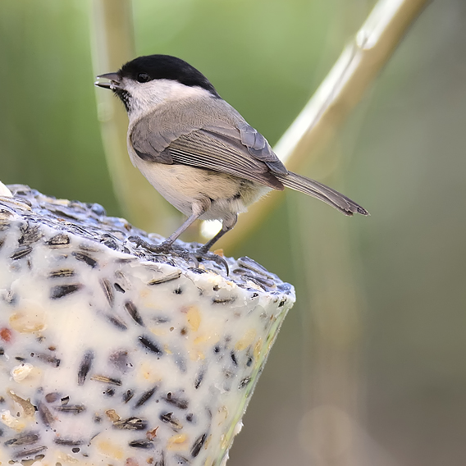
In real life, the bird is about 12.4 cm long.
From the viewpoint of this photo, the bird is 39.6 cm away.
